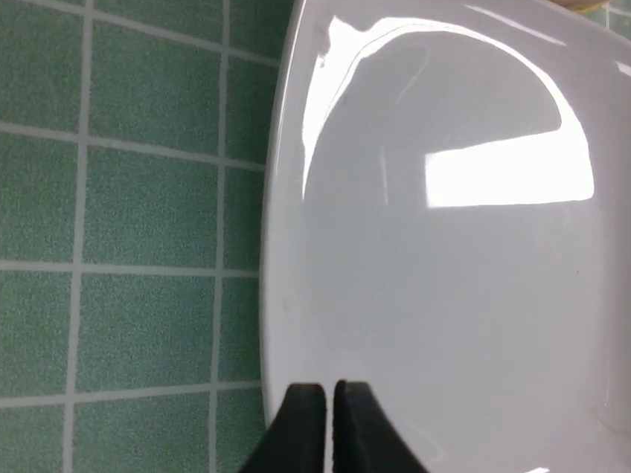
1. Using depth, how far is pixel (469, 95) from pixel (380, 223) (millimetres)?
I get 80 millimetres.
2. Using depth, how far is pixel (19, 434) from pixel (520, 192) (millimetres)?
I get 239 millimetres.
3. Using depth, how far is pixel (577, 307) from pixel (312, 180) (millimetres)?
I get 176 millimetres.
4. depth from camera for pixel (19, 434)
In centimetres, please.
Maybe 18.7 centimetres.
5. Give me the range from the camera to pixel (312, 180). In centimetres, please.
That's 25.0 centimetres.
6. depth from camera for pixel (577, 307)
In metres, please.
Around 0.347 metres.
